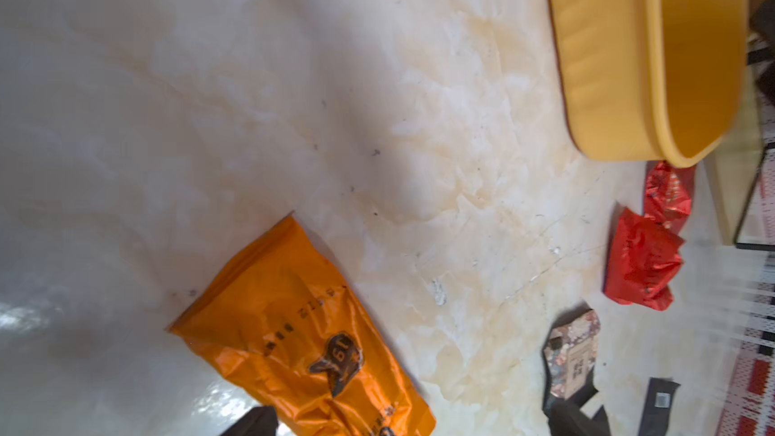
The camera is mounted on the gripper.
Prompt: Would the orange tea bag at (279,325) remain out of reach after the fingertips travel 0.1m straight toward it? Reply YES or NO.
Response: NO.

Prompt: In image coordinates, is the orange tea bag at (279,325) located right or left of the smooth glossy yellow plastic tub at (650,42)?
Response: Left.

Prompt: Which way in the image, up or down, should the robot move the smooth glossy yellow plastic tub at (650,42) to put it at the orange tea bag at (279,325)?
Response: Down.

